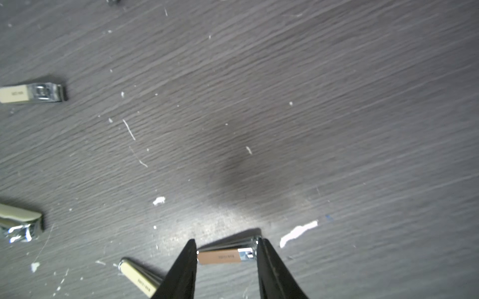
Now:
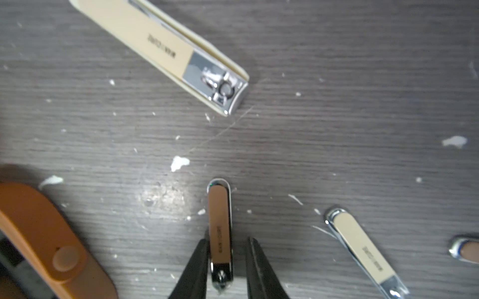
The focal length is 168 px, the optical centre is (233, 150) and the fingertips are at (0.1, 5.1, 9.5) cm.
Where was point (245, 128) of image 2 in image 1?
[56, 236]
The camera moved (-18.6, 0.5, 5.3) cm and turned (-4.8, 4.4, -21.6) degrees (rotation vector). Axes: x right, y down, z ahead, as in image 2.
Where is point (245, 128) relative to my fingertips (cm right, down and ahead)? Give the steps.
Match in image 1: (56, 236)
Lens distortion: small
Without the rotation = (56, 236) rotated by (4.8, -4.4, 21.6) degrees = (12, 149)
Shift in x = 12 - 245 = -233 px
Pixels from centre = 12 - 233 = -221 px
Depth = (focal length · move right - pixels from centre · move ahead) / shift = (168 · (-18.6) - (-221) · 5.3) / (-233) = (-3124.8 - (-1171.3)) / (-233) = -1953.5 / (-233) = 8.4 cm
Right of the camera = (x - centre x) · depth / focal length = (245 - 233) · 8.4 / 168 = 0.6 cm
Down from the camera = (y - centre y) · depth / focal length = (128 - 150) · 8.4 / 168 = -1.1 cm
Offset = (right, down, depth) - fingertips = (0.6, -1.1, 8.4) - (0.1, 5.1, 9.5) = (0.5, -6.2, -1.1) cm
Between the fingers? no
